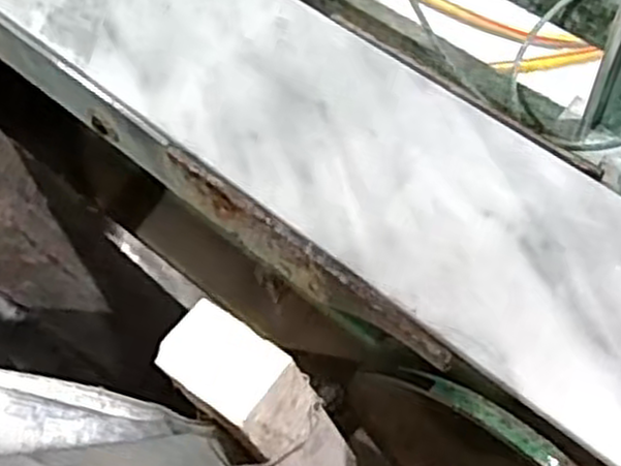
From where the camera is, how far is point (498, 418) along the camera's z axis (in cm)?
44.5

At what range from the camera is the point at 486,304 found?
45.3cm

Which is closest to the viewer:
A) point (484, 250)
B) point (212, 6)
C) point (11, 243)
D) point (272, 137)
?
point (484, 250)

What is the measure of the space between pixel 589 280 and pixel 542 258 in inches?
1.20

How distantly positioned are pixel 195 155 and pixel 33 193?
30.5cm

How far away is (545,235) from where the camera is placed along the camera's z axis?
1.564 ft

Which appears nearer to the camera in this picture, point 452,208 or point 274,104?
point 452,208

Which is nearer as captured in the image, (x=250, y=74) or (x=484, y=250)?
(x=484, y=250)

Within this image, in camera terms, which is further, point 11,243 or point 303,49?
point 11,243

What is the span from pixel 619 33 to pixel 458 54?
549mm

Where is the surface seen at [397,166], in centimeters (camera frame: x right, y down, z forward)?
(5.8, -4.3, 51.3)

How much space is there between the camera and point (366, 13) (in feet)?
4.852

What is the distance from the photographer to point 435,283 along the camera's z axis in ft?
1.521

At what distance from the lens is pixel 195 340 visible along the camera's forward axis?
49.6cm

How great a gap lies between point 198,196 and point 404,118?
0.494 ft

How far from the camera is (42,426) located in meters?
0.554

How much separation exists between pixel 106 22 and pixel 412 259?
1.013 ft

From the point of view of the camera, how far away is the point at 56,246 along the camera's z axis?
0.787 m

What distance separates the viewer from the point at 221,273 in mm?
830

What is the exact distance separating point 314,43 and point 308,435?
0.276 m

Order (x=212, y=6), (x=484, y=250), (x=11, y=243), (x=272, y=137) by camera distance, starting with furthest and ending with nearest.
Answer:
(x=11, y=243) → (x=212, y=6) → (x=272, y=137) → (x=484, y=250)

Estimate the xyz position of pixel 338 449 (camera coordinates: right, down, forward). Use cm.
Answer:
(2.2, 15.7, 58.5)

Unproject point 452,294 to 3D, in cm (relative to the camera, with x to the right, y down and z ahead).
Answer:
(8.4, 3.6, 45.8)
